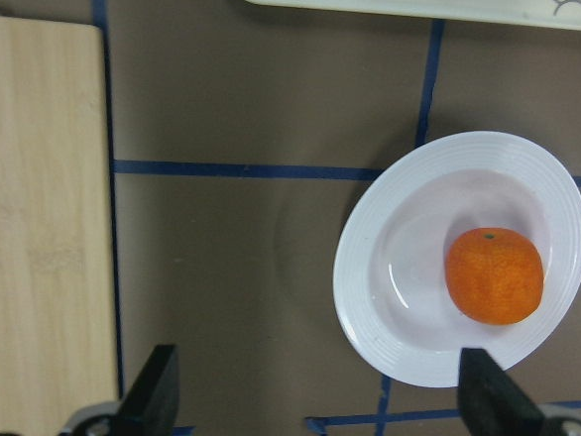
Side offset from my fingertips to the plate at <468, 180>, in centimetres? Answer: Probably 13.6 centimetres to the right.
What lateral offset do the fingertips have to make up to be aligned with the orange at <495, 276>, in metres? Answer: 0.145 metres to the right.
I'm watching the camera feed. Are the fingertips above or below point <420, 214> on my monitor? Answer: In the photo, the fingertips are below point <420, 214>.
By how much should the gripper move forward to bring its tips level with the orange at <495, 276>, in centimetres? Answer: 17.7 centimetres.
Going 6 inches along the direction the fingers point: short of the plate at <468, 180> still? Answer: yep
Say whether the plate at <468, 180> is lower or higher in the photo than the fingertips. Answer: In the photo, the plate at <468, 180> appears higher than the fingertips.
